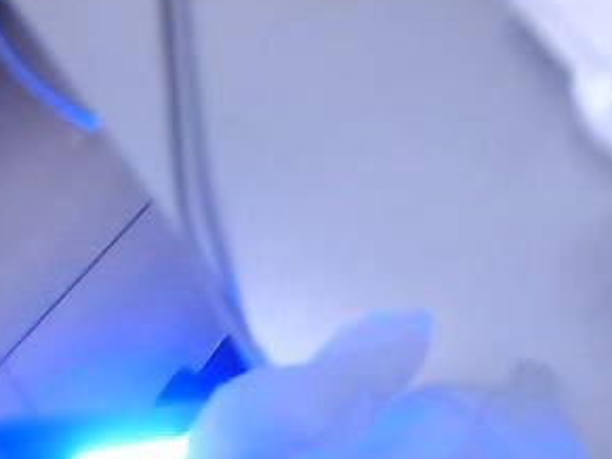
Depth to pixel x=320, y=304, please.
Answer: 30 cm
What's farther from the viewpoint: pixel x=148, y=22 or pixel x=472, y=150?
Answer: pixel x=148, y=22
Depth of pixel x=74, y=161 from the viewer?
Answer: 130 cm
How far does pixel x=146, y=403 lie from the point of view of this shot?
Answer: 124 cm
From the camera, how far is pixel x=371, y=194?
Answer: 30 cm
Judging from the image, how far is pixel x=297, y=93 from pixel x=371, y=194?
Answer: 4 cm
